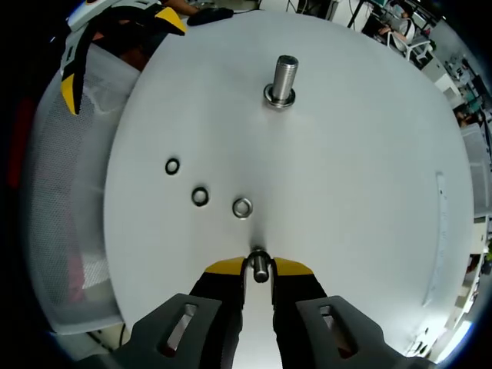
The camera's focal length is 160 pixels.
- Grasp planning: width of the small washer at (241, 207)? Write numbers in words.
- two centimetres
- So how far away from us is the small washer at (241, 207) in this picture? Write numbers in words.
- fifteen centimetres
